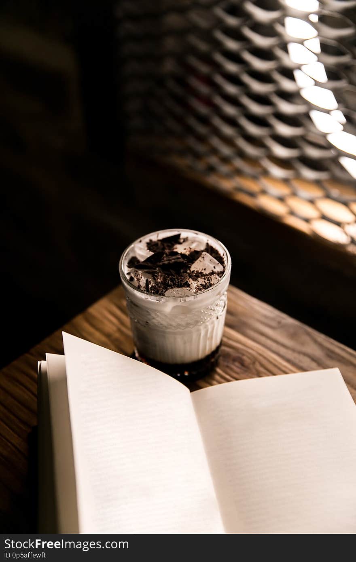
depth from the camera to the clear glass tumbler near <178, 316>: 55.5 centimeters
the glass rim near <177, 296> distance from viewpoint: 54.2 centimeters
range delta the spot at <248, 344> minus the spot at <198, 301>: 9.6 centimeters
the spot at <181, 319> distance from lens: 55.7 centimeters
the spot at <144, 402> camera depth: 53.6 centimeters
